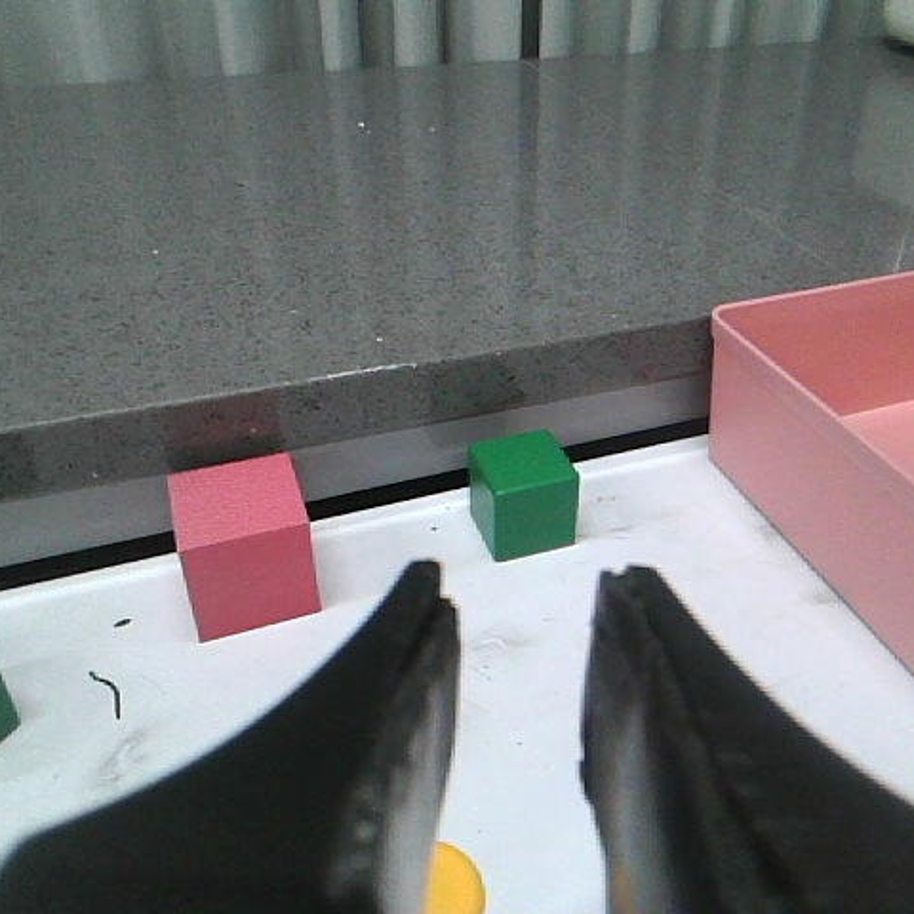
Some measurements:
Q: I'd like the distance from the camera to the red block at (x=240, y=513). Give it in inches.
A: roughly 17.8 in
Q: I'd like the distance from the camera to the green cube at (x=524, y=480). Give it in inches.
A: roughly 19.5 in
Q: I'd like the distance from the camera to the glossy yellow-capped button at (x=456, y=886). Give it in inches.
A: roughly 11.3 in
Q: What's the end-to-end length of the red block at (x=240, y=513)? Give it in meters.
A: roughly 0.082 m
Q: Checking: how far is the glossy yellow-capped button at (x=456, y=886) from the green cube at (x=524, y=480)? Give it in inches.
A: roughly 9.3 in
